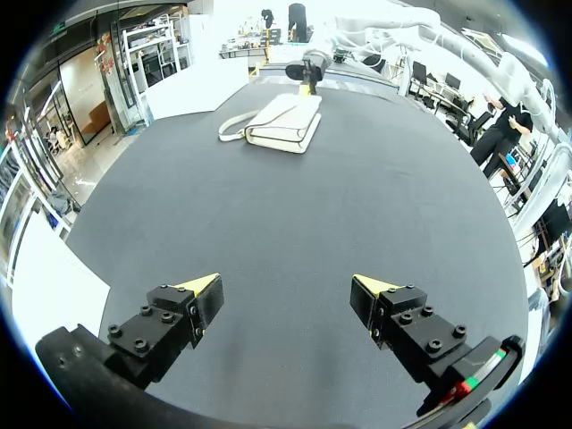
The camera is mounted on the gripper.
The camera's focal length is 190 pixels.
> The white handbag at (284, 123) is it farther from camera than pixel (158, 241)? Answer yes or no.
yes
> Tell me the distance between the camera and pixel (290, 203). Report lengths in inches. Digits only.
12.2
> Compared with pixel (263, 195), is pixel (362, 233) farther from the camera? Answer yes or no.
no
> More than 3 in between the camera and pixel (325, 308)? Answer yes or no.
yes
> Estimate, in the real 3D scene, the distance from the white handbag at (284, 123) to pixel (292, 259). Report lengths in inches. Digits only.
11.2
> Give me the range from the camera to pixel (292, 259). Report lengths in inches. Digits only.
9.9
